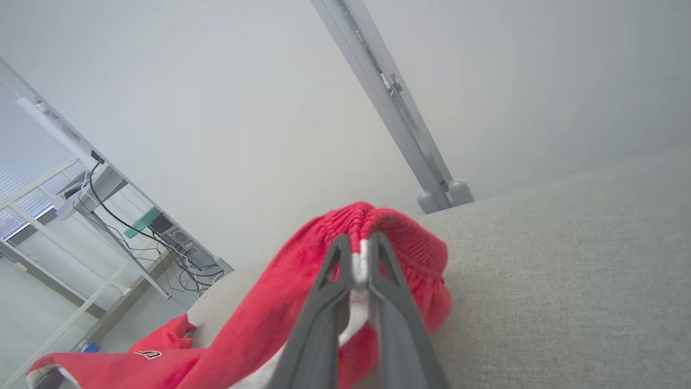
Subtracting the depth of the surface at (676, 22) from that of the surface at (105, 220) gives 1.031 meters.
The actual distance between the surface at (68, 204) and the surface at (676, 22) is close to 1.810 meters.
The straight-line distance between the surface at (116, 38) and the surface at (605, 254) is 0.956 meters.
The surface at (605, 254) has a depth from the camera of 0.215 meters.
Measured from the camera, the surface at (68, 204) is 1.232 meters away.
From the look of it, the surface at (116, 38) is 0.688 meters from the camera.
